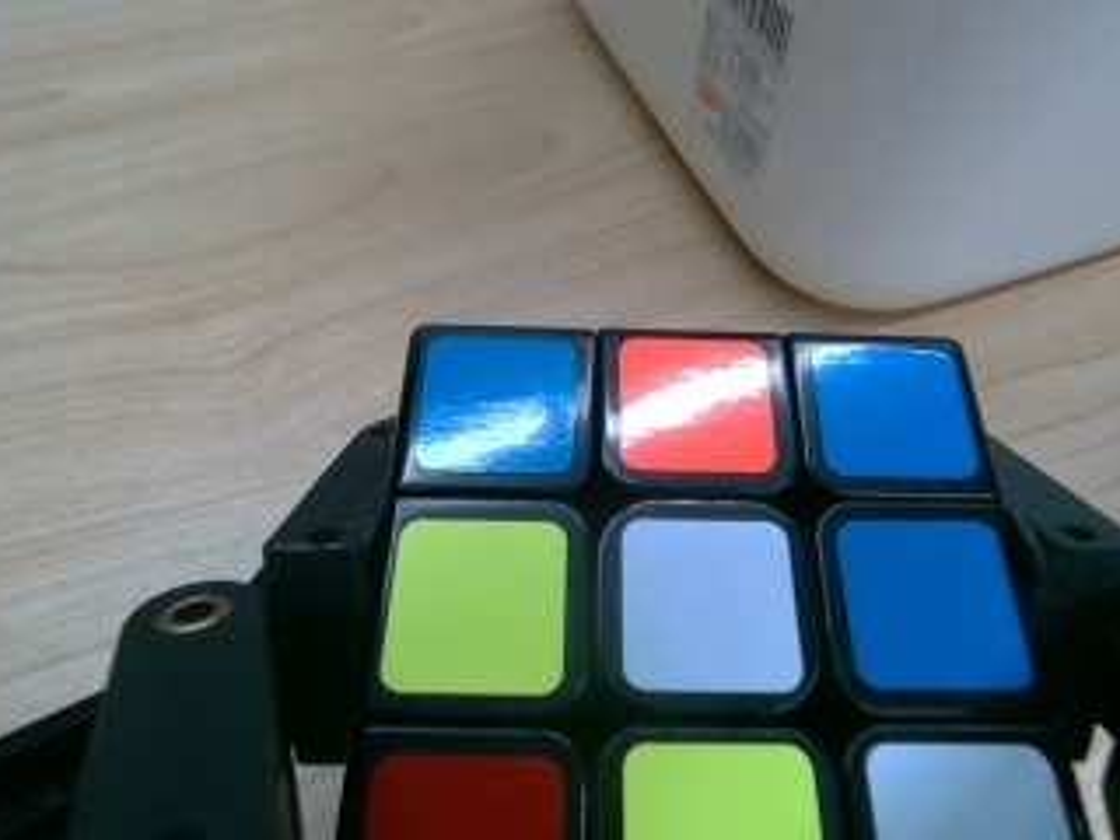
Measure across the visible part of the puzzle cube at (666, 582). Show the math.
Actual size ≈ 6.1 cm
Endpoints: (376, 582), (1027, 582)
Apparent size = 1027 - 376 = 651 px
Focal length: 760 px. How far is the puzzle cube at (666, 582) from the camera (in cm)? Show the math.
Distance from the camera = focal length × actual size / apparent size = 760 × 6.1 / 651 = 7.1 cm
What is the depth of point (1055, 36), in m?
0.108
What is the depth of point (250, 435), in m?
0.151
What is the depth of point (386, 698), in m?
0.066
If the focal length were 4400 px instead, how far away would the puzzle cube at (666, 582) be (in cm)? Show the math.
Distance from the camera = focal length × actual size / apparent size = 4400 × 6.1 / 651 = 41.2 cm
